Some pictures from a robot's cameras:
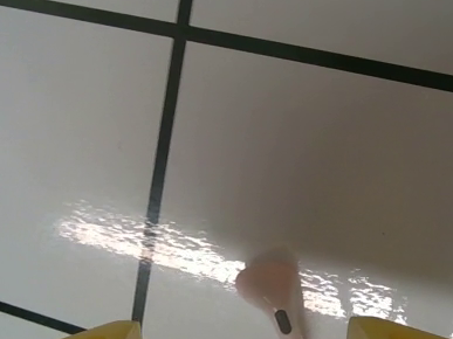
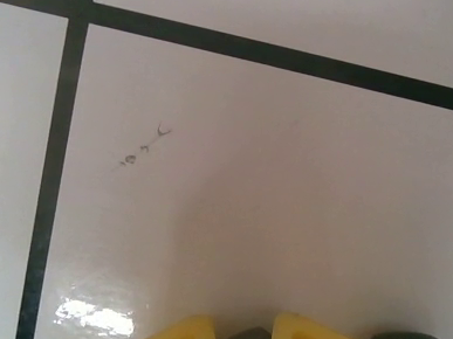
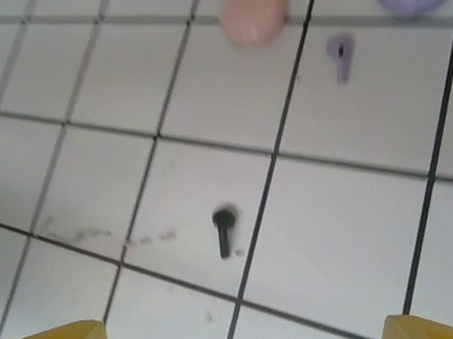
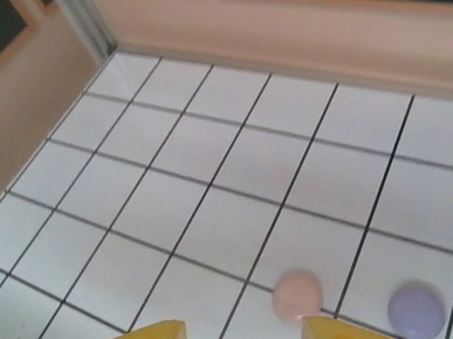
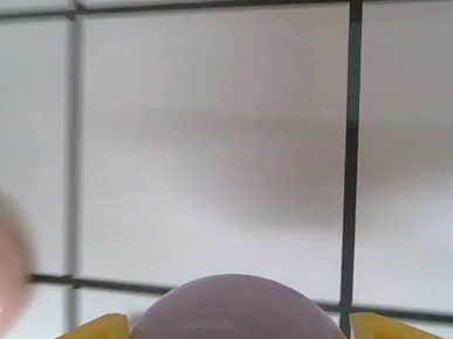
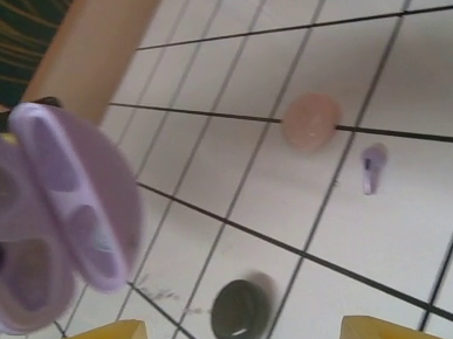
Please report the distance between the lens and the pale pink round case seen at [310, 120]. 358 mm
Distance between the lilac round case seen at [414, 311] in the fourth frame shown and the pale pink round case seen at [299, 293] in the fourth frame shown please 109 mm
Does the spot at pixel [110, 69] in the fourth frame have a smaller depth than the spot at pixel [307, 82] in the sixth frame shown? no
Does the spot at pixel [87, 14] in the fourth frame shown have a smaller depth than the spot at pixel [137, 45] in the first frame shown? no
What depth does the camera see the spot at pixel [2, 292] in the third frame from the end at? 577 mm
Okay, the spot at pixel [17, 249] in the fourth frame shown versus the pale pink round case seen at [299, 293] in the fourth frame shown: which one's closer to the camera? the pale pink round case seen at [299, 293] in the fourth frame shown
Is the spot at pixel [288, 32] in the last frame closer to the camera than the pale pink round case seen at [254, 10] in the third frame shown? no
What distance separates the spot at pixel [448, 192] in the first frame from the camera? 117 mm
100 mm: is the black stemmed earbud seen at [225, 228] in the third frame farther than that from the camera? yes
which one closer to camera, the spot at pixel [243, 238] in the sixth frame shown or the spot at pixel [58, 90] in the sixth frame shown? the spot at pixel [243, 238] in the sixth frame shown
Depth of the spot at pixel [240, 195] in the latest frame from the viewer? 412 mm
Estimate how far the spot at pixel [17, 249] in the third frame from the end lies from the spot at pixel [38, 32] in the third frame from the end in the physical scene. 357 mm
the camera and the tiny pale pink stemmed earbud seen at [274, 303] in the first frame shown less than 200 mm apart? yes
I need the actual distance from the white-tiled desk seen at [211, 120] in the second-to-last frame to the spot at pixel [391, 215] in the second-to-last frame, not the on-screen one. 66 mm
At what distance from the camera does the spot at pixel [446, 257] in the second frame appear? 91 mm
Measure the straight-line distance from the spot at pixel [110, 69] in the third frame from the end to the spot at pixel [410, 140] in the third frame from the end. 499 mm
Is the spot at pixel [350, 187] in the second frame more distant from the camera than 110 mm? no
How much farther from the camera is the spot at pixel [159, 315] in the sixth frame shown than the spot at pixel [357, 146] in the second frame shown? 338 mm
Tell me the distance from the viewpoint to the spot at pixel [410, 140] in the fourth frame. 543 mm
